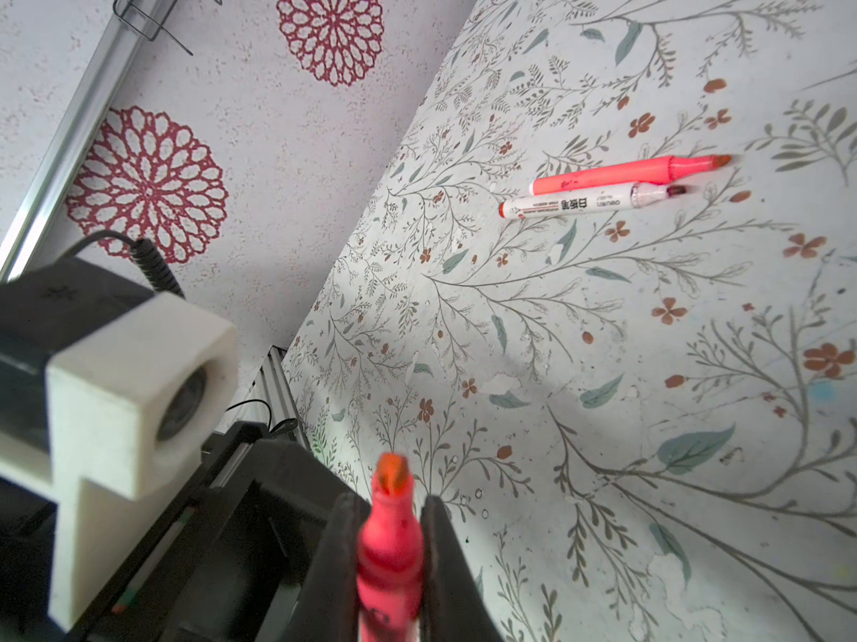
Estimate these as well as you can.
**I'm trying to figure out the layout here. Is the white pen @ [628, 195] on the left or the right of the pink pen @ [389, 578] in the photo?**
right

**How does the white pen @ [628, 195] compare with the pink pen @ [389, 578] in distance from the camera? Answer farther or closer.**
farther

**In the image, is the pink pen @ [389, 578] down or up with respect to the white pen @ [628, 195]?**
down

